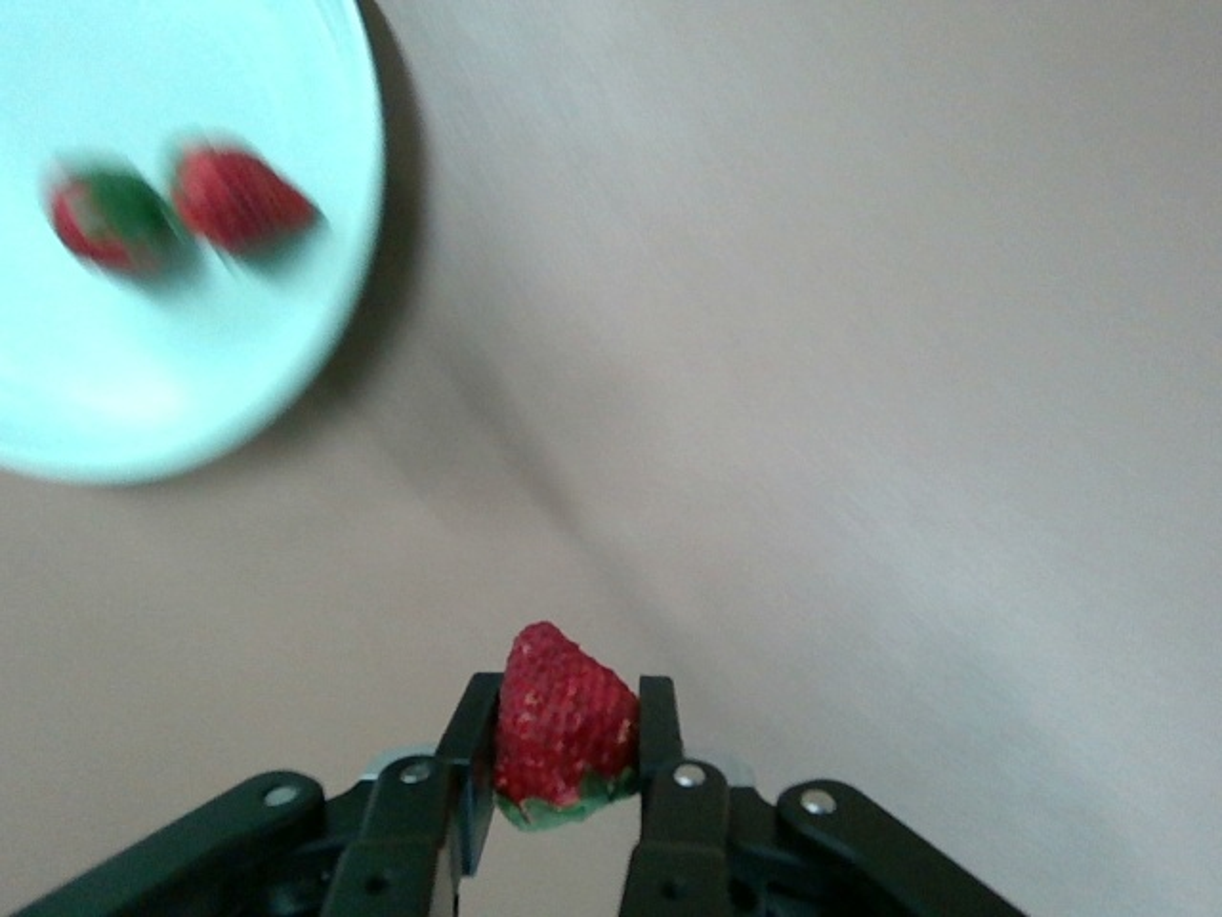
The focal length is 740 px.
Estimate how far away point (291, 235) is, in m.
0.226
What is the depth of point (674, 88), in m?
0.217
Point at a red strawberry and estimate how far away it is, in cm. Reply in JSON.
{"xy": [569, 717], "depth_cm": 13.5}
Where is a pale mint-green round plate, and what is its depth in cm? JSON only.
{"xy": [128, 381], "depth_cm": 24.0}
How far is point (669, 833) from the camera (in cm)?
10.0
